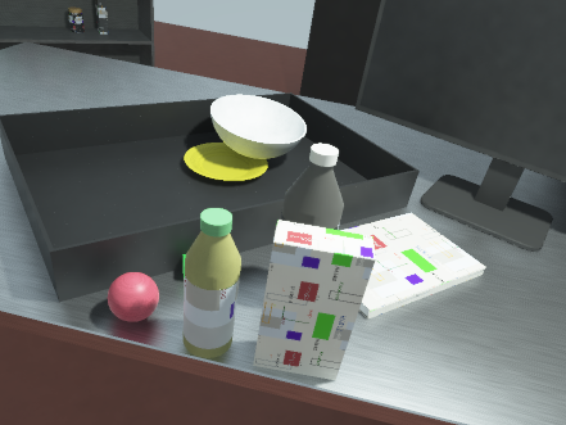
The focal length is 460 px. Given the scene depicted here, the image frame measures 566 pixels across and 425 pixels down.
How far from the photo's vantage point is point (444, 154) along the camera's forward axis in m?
1.10

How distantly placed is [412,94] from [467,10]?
15.9cm

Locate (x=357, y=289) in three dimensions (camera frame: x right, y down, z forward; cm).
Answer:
(6.9, 7.2, 42.6)

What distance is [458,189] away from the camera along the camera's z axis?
92.6 centimetres

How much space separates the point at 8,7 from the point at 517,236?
228.4cm

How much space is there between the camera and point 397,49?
0.86 m

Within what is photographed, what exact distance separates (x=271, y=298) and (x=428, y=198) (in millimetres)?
529

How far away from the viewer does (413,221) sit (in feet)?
2.57

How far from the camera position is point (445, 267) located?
2.237ft

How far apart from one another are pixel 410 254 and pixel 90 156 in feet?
1.92

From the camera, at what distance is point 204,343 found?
0.48 m

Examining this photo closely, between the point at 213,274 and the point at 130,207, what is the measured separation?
0.34 metres

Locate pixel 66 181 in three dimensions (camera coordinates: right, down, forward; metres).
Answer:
(-0.357, -0.050, 0.754)

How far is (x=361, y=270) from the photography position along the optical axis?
1.357 ft

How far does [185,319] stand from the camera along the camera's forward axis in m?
0.48

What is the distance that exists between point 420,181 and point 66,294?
2.302 ft

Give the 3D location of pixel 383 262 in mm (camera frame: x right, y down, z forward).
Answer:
(146, 74, 670)

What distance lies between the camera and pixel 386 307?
59.6 cm
